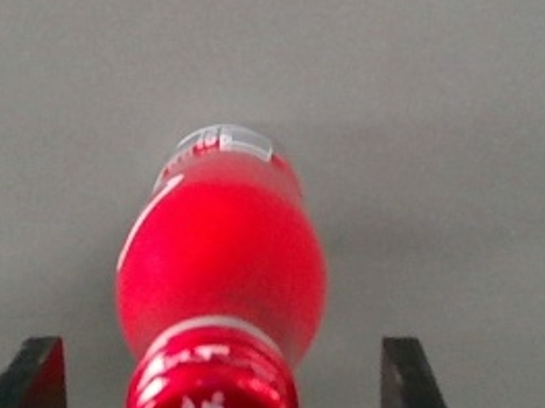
**Question:** What depth would a depth sensor at the camera report for pixel column 531, row 36? No need to be exact. Tell me briefly.
**Answer:** Somewhere near 0.30 m.

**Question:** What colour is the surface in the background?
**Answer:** Plain grey

**Question:** distance from camera to pixel column 289, row 160? No need to be exact. Answer in a sentence.
**Answer:** Pixel column 289, row 160 sits about 0.30 m away.

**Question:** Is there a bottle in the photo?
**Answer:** Yes, there is a bottle in the photo.

**Question:** what depth is pixel column 440, row 98 at
No need to be exact. Tell me briefly.
**Answer:** About 0.30 m from the camera.

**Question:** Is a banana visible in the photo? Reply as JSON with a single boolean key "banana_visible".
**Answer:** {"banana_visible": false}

**Question:** Which is nearer to us in this shot, pixel column 318, row 77 or the bottle at column 216, row 340? Answer in a sentence.
**Answer:** The bottle at column 216, row 340 is nearer.

